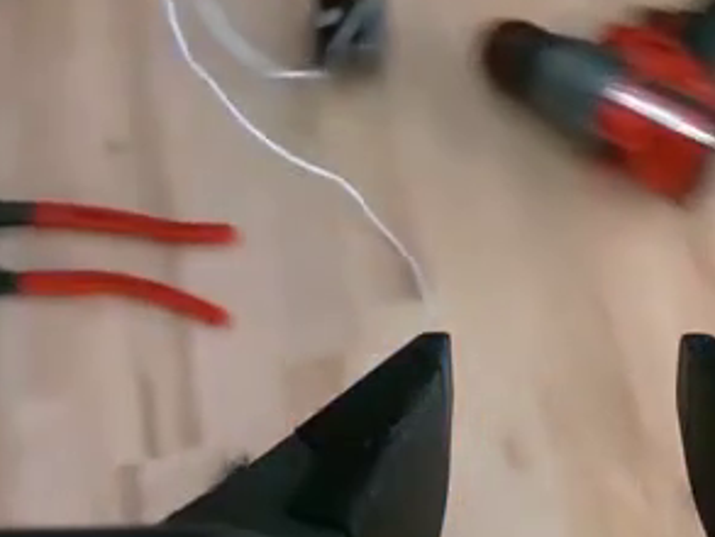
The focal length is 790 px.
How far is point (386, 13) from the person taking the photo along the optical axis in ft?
1.591

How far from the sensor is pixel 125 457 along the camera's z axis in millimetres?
434

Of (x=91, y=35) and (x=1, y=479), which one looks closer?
(x=1, y=479)

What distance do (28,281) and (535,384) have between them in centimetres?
27.8

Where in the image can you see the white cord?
[240, 115]

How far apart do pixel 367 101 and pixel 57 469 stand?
25.7cm

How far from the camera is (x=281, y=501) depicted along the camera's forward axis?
0.213 feet

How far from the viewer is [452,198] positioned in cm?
45.2

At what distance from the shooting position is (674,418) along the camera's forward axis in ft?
1.346

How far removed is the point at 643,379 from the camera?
1.368ft

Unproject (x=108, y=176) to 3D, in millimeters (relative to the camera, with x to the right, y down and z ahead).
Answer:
(-137, -53, 475)

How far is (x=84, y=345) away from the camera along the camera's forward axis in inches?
17.77

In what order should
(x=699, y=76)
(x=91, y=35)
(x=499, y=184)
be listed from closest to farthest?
(x=699, y=76) < (x=499, y=184) < (x=91, y=35)

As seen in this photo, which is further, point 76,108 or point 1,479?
point 76,108

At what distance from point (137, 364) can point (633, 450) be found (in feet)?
0.879

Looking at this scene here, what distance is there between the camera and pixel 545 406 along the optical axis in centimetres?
41.8

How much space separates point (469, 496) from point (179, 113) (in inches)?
10.77

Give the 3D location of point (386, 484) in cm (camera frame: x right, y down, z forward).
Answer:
(0.3, 1.9, 7.1)
